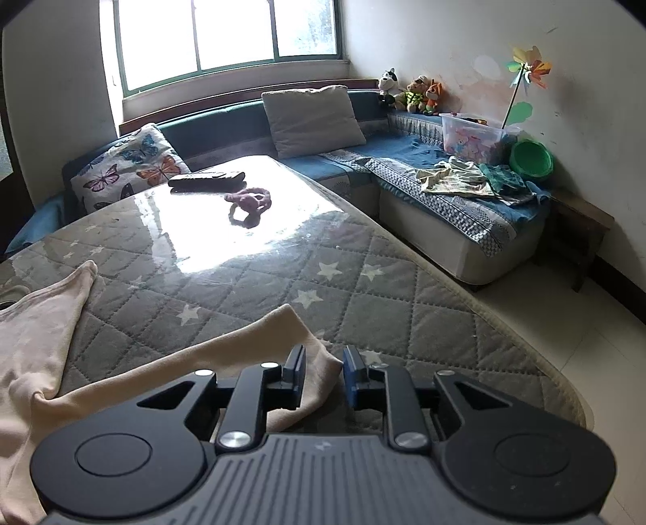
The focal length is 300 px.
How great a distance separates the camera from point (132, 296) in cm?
25.6

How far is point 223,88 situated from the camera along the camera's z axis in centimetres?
203.9

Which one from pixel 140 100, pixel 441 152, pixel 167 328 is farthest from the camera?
pixel 140 100

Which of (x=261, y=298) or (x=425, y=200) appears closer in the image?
(x=261, y=298)

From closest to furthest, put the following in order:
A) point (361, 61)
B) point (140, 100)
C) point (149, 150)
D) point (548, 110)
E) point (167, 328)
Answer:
1. point (167, 328)
2. point (548, 110)
3. point (149, 150)
4. point (140, 100)
5. point (361, 61)

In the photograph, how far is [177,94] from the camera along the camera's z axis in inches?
74.36

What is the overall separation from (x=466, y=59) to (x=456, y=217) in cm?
120.7

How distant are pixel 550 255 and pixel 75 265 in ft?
6.376

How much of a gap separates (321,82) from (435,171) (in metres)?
1.625

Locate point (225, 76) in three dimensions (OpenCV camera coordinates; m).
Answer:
(-0.819, -1.697, 1.989)

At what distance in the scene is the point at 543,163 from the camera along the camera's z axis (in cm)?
113.3

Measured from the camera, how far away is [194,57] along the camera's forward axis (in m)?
1.869

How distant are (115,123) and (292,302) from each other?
2006 mm

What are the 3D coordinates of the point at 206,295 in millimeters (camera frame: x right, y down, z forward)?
(-103, 14, 250)

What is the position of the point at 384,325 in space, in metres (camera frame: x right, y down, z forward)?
(0.044, 0.033, 0.211)

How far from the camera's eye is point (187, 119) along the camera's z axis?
4.932 ft

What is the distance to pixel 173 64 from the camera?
181.9 cm

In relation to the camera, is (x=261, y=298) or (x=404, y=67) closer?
(x=261, y=298)

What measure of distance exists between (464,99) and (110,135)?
2.283 meters

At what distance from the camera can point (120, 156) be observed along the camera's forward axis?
4.113ft

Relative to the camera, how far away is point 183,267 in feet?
0.948

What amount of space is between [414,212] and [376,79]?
1660 mm

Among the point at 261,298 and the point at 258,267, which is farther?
the point at 258,267
